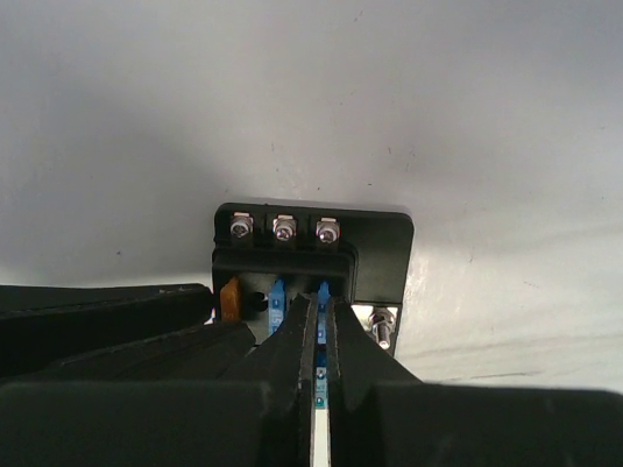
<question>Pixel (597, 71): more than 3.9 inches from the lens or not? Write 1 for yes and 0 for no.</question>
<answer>1</answer>
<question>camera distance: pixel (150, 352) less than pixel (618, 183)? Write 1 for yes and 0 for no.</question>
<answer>1</answer>
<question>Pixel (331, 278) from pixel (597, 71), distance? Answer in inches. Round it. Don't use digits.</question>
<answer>Four inches</answer>
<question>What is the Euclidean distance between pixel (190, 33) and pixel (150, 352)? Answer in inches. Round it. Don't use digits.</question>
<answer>Four inches</answer>
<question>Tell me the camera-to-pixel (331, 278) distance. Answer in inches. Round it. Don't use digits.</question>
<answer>Six inches</answer>
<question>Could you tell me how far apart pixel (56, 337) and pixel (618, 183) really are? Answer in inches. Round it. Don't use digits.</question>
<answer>Seven inches</answer>
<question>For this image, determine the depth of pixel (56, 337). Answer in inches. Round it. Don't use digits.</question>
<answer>Five inches</answer>
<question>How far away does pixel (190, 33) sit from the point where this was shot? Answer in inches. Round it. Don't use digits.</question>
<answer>Six inches</answer>
